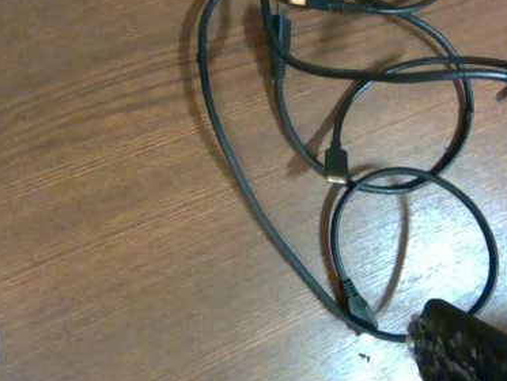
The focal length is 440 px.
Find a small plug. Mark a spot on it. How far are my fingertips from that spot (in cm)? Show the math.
Where the fingertips would meet: at (210, 319), depth ~ 9.5 cm
Small plug: at (336, 154), depth ~ 32.0 cm
Forward = object depth - fingertip depth = 32.0 - 9.5 = 22.5 cm
Right of the fingertips ~ 8.9 cm
Down from the fingertips ~ -4.0 cm
Total distance = sqrt(forward**2 + right**2 + down**2) = sqrt(22.5**2 + 8.9**2 + (-4.0)**2) = 24.5 cm
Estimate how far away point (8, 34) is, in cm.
28.1
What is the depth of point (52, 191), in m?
0.275
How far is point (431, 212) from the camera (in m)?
0.338
